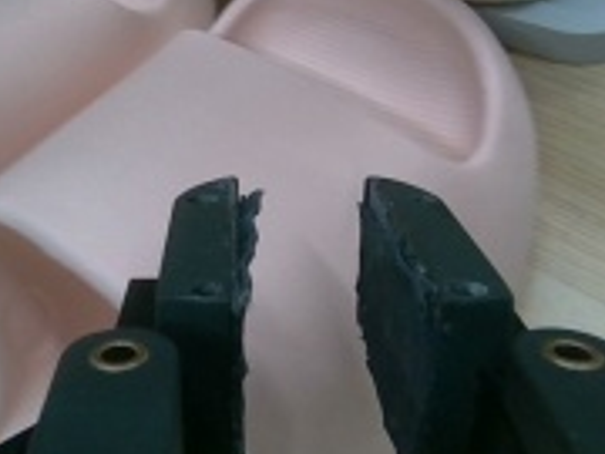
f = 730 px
Q: Depth of the surface at (495, 418) from the viewer? Round it.
A: 8 centimeters
Q: closer to camera: the surface at (82, 183) or the surface at (552, 294)?
A: The surface at (82, 183)
Q: Please tell me the depth of the surface at (448, 294) as seen from the camera. Round it.
A: 8 centimeters
Q: What's the z-distance of the surface at (394, 361) from the camera? Round it.
A: 9 centimeters
Q: The surface at (263, 48) farther than the surface at (290, 146) by? Round it.
A: 5 centimeters
Q: How far from the surface at (495, 418) is the surface at (263, 48)? Round it.
A: 15 centimeters
